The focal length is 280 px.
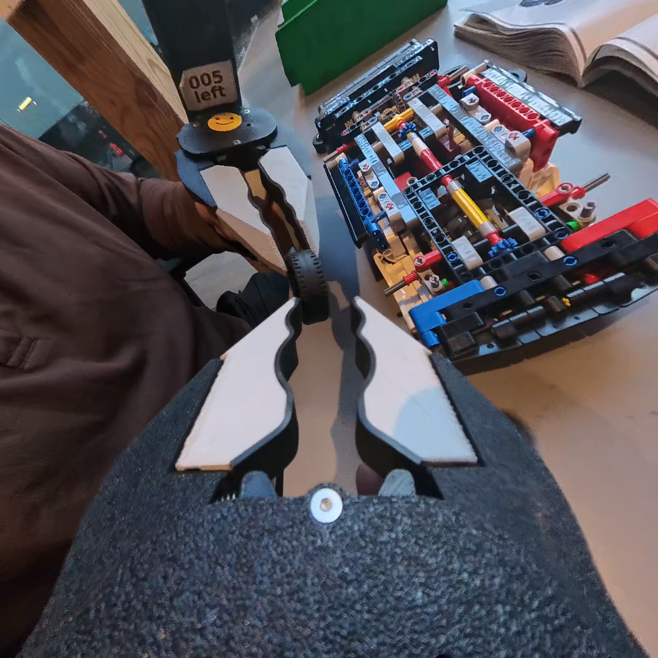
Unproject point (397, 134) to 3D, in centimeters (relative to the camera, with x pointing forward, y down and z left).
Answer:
(23.0, -16.2, -5.7)

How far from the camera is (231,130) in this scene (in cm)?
20.6

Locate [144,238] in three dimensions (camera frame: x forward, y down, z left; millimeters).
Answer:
(394, -130, 263)

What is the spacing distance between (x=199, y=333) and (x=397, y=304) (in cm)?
25.0

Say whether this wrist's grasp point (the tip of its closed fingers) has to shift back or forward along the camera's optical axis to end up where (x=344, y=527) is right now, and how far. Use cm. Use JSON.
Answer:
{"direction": "back", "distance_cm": 10.3}

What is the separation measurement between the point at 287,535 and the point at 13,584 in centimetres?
26.7

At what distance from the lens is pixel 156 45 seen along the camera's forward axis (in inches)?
128.79

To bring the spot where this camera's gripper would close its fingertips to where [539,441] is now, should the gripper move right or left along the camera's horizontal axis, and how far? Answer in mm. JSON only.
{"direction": "right", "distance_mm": 110}

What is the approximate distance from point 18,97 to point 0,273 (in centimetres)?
424.9

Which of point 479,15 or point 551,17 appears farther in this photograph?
point 479,15

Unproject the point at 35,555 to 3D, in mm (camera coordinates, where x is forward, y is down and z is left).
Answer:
(181, 148, 192)

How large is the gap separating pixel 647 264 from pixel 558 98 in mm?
231

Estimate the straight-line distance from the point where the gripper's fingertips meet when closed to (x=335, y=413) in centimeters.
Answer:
9.1

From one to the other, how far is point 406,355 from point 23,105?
450.7 cm

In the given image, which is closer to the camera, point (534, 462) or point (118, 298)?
point (534, 462)

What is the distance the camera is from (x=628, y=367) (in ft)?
0.465

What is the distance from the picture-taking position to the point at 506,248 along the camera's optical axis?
147 mm

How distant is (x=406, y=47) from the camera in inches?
9.70

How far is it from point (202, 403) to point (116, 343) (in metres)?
0.245

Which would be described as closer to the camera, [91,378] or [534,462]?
[534,462]

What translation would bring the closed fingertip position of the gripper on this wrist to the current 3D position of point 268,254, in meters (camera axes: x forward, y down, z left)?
(0.012, -0.031, 0.036)

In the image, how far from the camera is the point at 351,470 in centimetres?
17.9

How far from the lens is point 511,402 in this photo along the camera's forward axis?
157mm

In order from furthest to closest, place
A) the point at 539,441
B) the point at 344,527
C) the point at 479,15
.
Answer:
the point at 479,15 > the point at 539,441 > the point at 344,527

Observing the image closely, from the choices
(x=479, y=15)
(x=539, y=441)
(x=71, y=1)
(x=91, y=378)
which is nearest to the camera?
(x=539, y=441)

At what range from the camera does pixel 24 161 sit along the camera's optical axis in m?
0.262

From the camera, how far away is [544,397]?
0.497 feet
